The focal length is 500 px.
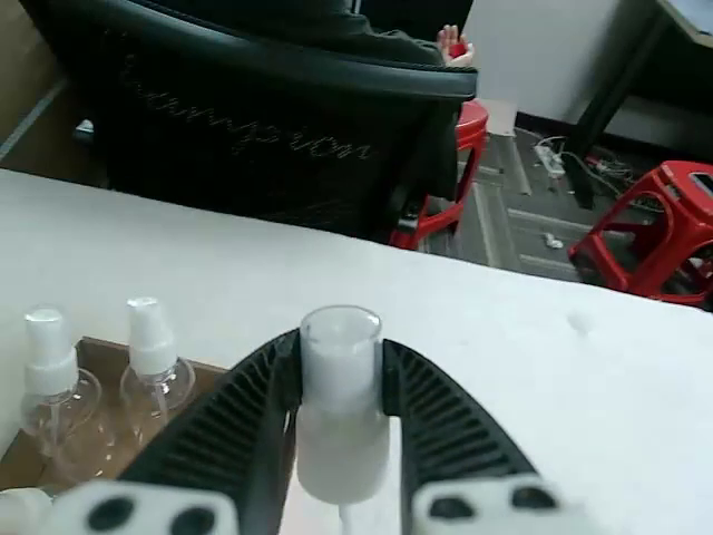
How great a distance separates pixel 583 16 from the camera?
186.0cm

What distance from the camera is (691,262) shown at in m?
1.620

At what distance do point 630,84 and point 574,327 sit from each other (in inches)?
67.71

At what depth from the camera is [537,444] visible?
0.422 m

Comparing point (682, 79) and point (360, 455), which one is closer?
point (360, 455)

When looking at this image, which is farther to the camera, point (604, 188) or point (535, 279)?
point (604, 188)

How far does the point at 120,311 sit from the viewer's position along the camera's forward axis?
1.328 feet

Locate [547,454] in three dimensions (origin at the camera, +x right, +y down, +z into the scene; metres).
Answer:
(0.148, 0.154, 0.418)

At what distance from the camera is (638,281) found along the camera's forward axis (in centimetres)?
147.1

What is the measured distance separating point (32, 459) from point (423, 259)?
14.41 inches

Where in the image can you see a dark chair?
[256,123]

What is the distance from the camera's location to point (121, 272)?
42.7 centimetres

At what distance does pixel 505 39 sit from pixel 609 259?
3.172ft

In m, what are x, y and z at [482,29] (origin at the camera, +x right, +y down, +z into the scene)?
(0.437, -0.911, 1.928)

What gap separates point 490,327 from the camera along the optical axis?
490 millimetres

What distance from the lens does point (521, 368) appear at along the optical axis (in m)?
0.468

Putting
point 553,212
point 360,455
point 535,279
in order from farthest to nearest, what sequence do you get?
point 553,212, point 535,279, point 360,455

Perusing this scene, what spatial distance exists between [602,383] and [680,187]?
3.603 feet
